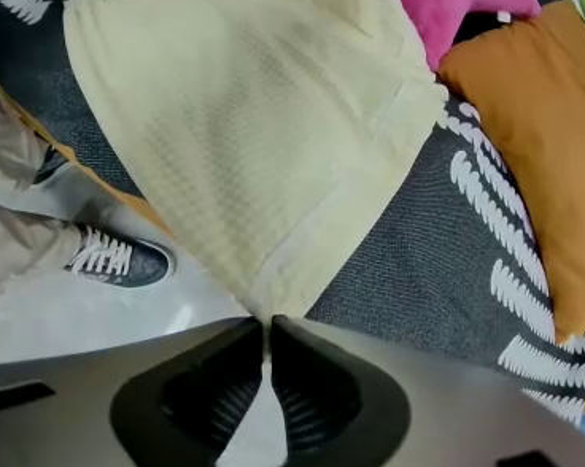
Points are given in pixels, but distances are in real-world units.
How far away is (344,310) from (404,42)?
32.2 centimetres

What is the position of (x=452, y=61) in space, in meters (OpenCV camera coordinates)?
(0.256, -0.253, 0.282)

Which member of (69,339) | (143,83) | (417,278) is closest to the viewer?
(143,83)

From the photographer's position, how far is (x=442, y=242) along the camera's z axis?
0.226 meters

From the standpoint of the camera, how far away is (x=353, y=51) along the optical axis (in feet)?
0.701

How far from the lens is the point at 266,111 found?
0.166 m

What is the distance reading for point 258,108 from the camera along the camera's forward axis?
165 millimetres

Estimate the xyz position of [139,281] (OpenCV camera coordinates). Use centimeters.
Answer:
(-31.4, 10.9, 43.9)

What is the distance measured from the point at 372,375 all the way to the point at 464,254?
0.772 feet

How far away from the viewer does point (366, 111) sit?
0.194 meters

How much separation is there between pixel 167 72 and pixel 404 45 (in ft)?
0.932

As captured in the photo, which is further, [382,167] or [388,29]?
[388,29]

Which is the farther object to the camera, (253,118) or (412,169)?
(412,169)

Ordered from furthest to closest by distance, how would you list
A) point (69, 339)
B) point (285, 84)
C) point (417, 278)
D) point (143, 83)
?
point (69, 339)
point (417, 278)
point (285, 84)
point (143, 83)

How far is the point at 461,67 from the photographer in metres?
0.277

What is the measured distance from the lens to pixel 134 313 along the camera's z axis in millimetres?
460

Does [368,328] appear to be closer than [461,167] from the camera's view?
Yes

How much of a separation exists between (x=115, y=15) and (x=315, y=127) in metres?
0.231

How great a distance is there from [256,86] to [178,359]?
0.190 m

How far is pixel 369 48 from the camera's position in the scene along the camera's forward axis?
0.225 meters

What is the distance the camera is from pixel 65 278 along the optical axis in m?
0.414

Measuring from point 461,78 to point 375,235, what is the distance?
1.009 ft

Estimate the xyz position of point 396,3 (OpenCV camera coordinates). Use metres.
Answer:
(0.147, -0.290, 0.220)
